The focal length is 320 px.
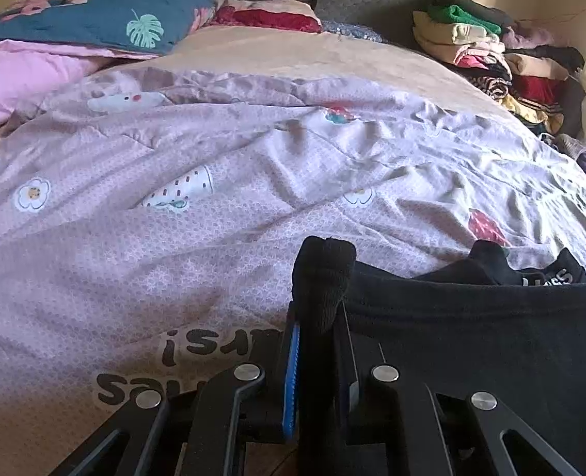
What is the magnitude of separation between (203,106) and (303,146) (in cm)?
14.2

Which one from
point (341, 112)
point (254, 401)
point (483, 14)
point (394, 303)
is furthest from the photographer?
point (483, 14)

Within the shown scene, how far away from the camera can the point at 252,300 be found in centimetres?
18.3

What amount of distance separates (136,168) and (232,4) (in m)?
1.402

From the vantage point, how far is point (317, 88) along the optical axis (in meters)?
0.407

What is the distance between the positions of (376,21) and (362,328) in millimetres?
1882

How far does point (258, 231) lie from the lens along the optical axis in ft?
0.737

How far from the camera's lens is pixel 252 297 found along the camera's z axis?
0.184 metres

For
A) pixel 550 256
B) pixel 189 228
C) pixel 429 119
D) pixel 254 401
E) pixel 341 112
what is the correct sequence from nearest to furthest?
pixel 254 401, pixel 189 228, pixel 550 256, pixel 341 112, pixel 429 119

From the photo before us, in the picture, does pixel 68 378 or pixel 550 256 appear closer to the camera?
pixel 68 378

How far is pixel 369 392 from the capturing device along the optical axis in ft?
0.232

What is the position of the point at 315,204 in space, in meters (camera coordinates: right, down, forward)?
(0.018, -0.027, 0.256)

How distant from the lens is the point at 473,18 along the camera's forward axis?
1.112 m

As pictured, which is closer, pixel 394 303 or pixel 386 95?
pixel 394 303

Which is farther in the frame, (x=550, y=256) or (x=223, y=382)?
(x=550, y=256)

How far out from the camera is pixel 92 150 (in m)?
0.268

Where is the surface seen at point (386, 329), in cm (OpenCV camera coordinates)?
(4.8, 4.8, 15.5)

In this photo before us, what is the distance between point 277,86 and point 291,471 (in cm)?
41.4

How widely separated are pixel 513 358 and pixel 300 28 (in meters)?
1.479

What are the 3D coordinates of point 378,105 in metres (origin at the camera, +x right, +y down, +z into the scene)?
(0.129, -0.203, 0.445)

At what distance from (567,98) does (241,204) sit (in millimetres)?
2019

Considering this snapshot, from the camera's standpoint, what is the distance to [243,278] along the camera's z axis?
0.630 ft

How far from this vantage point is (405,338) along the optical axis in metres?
0.152
